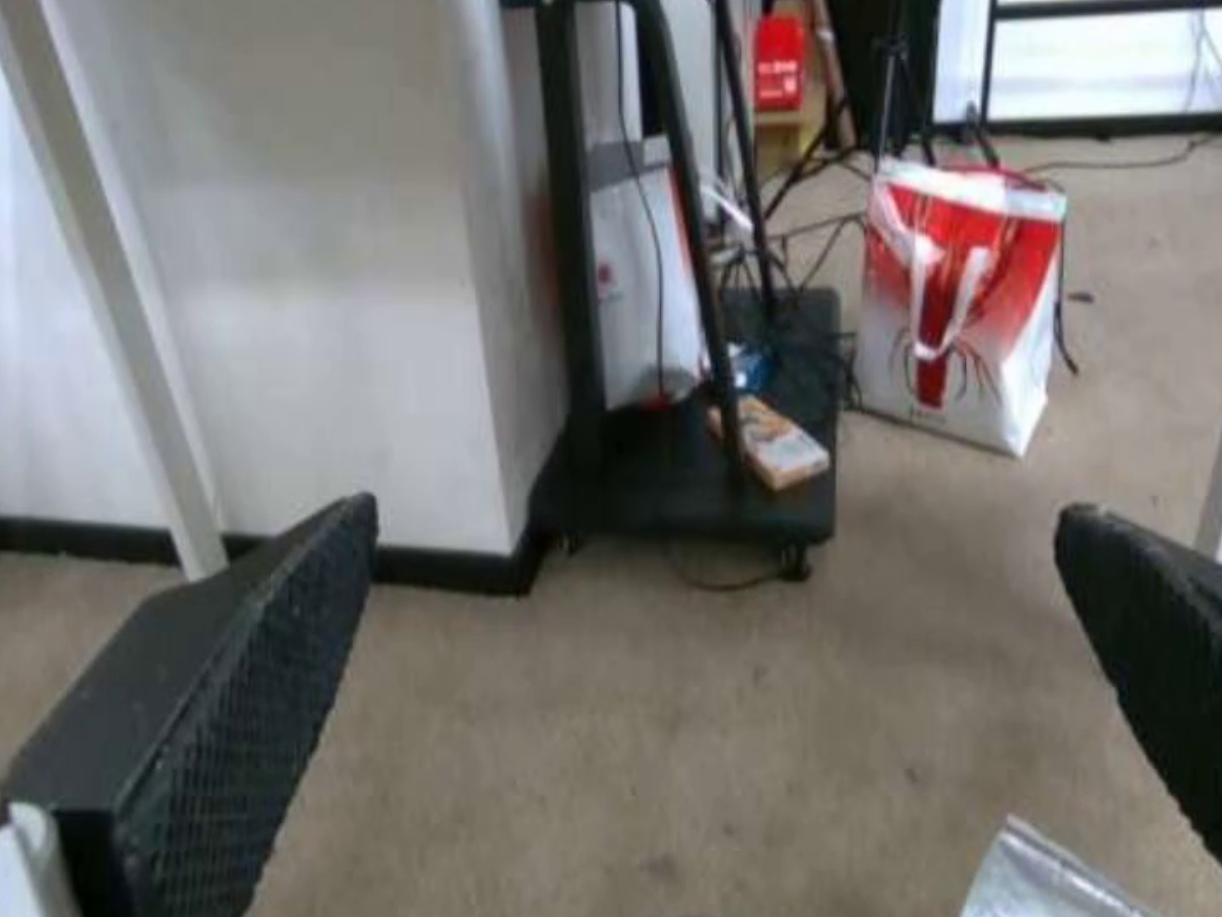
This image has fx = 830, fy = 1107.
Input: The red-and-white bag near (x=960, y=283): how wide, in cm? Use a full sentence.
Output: The span of the red-and-white bag near (x=960, y=283) from edge to edge is 27.8 cm.
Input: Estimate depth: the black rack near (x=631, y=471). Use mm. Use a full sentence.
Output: The z-distance from the camera to the black rack near (x=631, y=471) is 1159 mm.
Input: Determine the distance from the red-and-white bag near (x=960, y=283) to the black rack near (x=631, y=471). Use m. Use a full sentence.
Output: The direct distance between the red-and-white bag near (x=960, y=283) and the black rack near (x=631, y=471) works out to 0.523 m.
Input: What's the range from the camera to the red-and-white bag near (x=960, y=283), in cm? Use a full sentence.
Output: Looking through the camera, the red-and-white bag near (x=960, y=283) is about 120.6 cm away.
